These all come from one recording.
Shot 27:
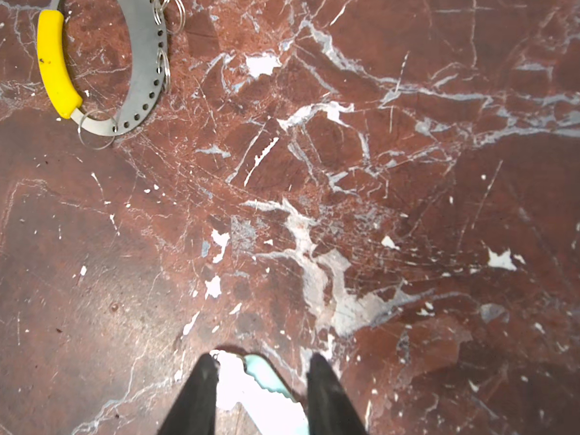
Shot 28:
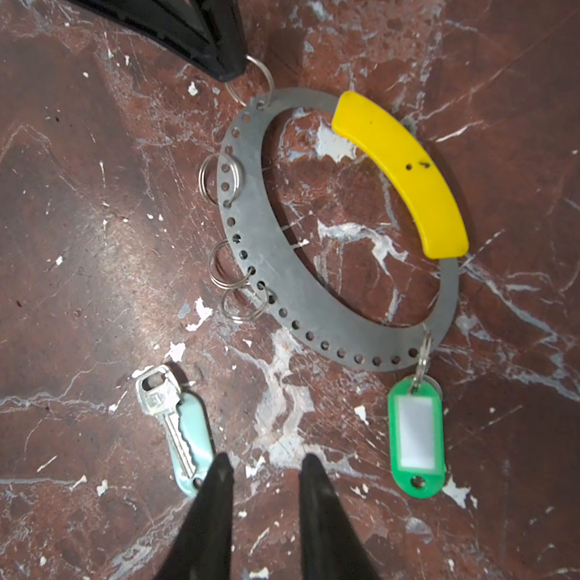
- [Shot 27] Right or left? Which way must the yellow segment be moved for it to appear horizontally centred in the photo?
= right
